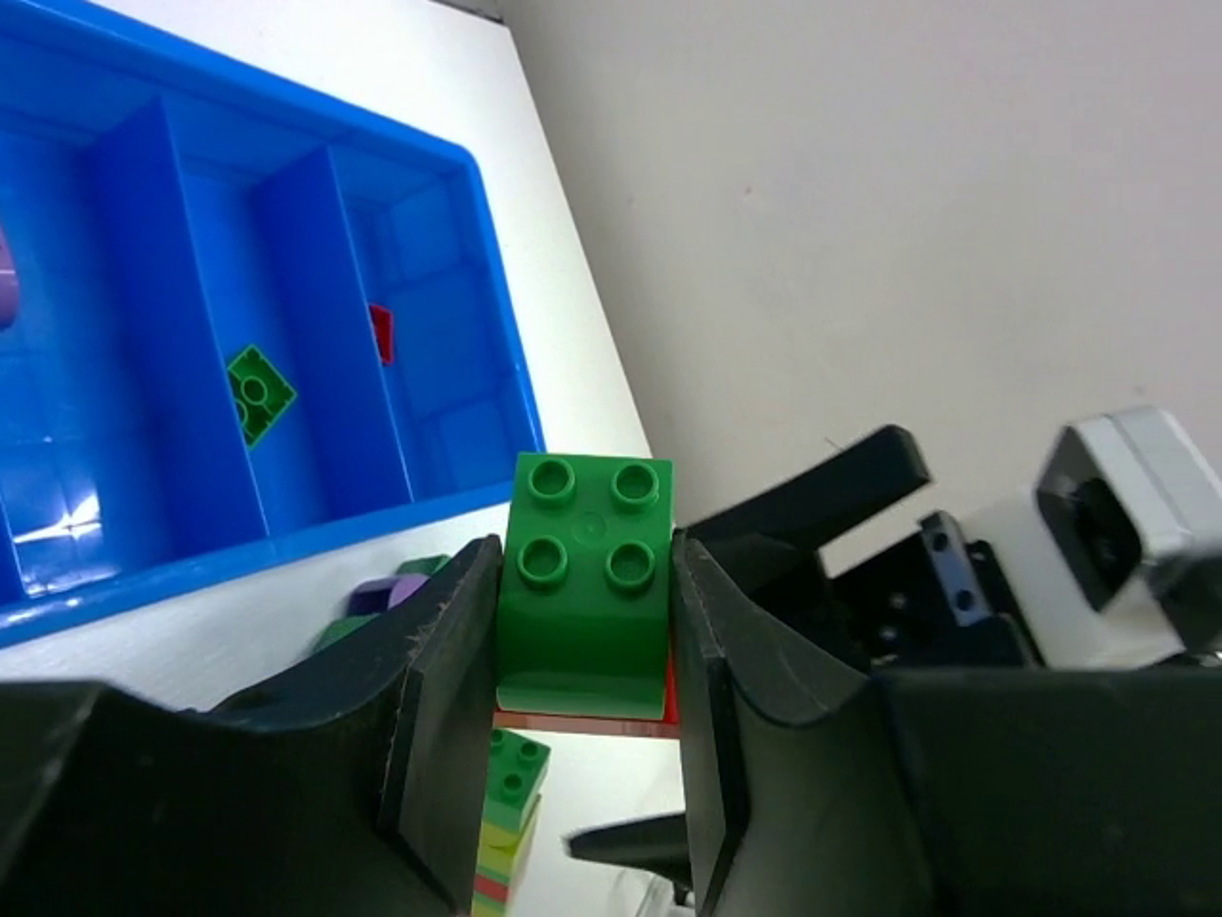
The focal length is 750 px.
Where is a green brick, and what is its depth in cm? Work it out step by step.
Pixel: (590, 553)
Endpoints: (579, 715), (591, 456)
Apparent span = √((591 − 579)² + (715 − 456)²) = 259 px
True span ≈ 4.9 cm
Distance = focal length × true span ÷ apparent span = 750 × 4.9 ÷ 259 = 14.2 cm
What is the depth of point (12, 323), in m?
0.277
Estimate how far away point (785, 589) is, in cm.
26.2
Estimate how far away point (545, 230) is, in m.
0.655
